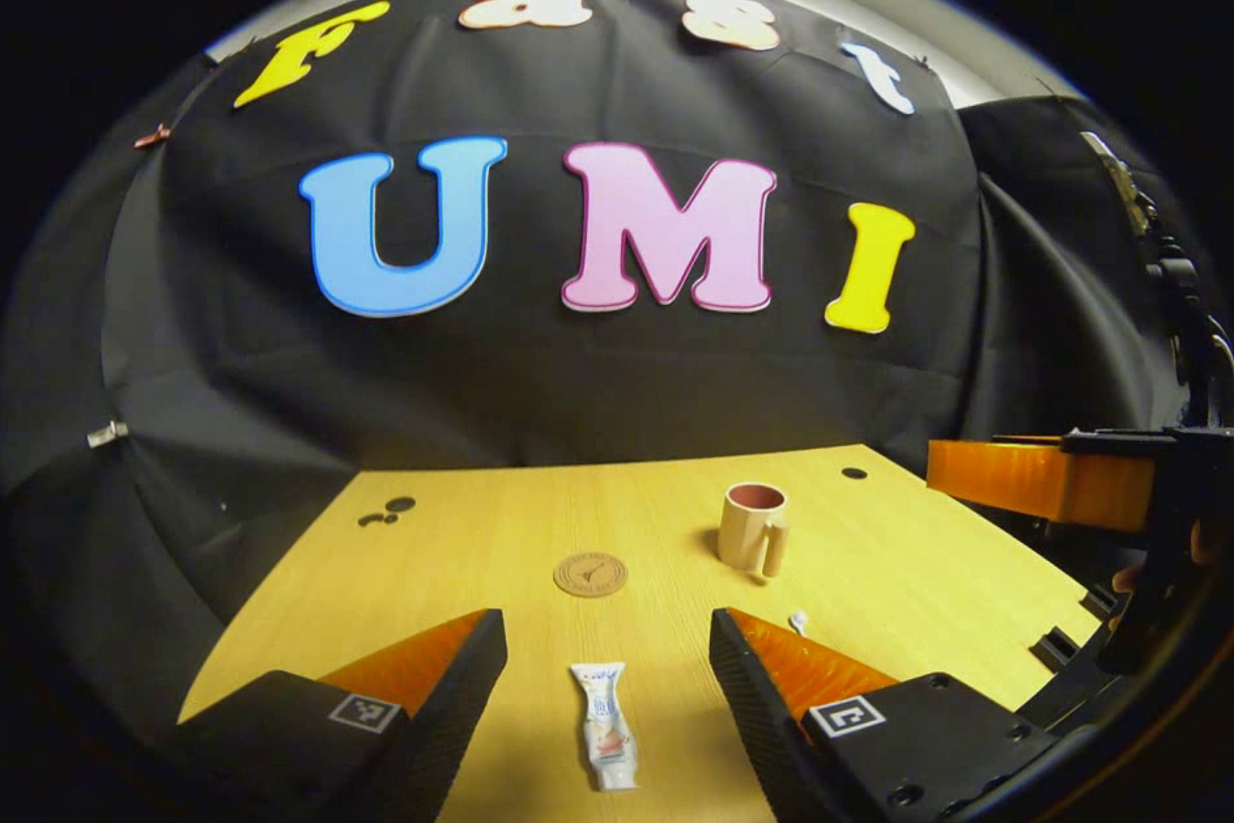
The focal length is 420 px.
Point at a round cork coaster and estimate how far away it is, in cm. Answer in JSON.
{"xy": [590, 573], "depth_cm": 49.9}
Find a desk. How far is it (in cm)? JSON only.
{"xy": [458, 565], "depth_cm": 49.7}
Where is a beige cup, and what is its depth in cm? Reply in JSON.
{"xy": [752, 529], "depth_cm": 48.6}
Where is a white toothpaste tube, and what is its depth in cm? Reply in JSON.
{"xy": [604, 742], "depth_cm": 24.9}
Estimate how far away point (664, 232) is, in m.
0.599
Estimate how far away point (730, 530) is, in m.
0.506
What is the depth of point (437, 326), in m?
0.626
